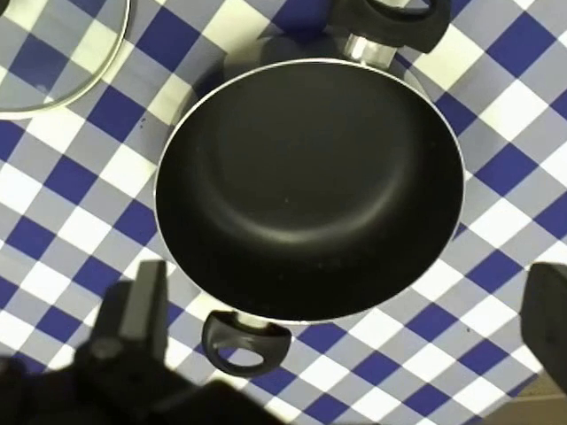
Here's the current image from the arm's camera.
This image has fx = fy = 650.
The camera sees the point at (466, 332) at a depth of 0.734 metres.
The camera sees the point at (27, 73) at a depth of 0.555 metres.
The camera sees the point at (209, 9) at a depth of 0.534 metres.
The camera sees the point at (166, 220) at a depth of 0.544 metres.
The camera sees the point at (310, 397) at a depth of 0.783 metres.
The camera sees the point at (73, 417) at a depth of 0.108 metres.
